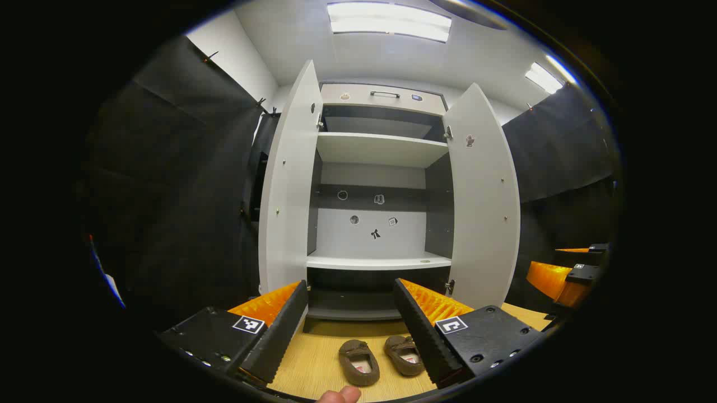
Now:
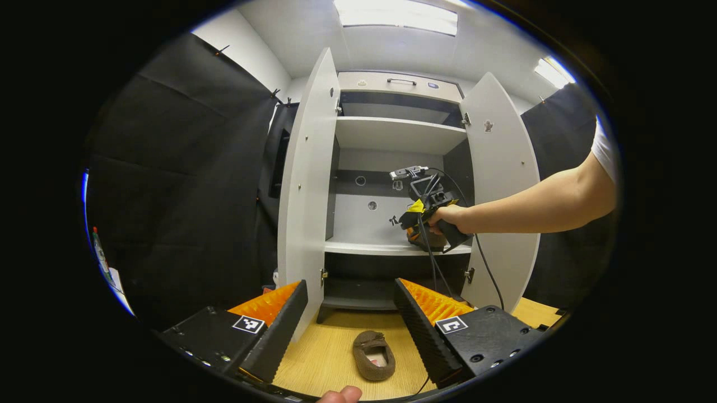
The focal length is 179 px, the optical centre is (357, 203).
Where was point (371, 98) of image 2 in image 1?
[353, 112]
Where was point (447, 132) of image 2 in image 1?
[428, 147]
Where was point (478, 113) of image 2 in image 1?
[460, 126]
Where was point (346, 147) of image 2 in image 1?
[328, 161]
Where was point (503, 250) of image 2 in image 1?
[482, 262]
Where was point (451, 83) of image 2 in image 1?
[436, 94]
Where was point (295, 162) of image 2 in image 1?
[273, 187]
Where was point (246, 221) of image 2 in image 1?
[231, 233]
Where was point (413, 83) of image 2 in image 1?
[397, 95]
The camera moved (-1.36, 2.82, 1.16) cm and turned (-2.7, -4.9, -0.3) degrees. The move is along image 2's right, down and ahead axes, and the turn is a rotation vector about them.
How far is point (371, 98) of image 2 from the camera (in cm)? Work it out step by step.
Same point in image 1: (353, 112)
Lens distortion: too large to triangulate
Depth: about 56.1 cm
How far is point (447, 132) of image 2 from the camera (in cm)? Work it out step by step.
Same point in image 1: (428, 147)
Lens distortion: too large to triangulate
Depth: about 50.8 cm
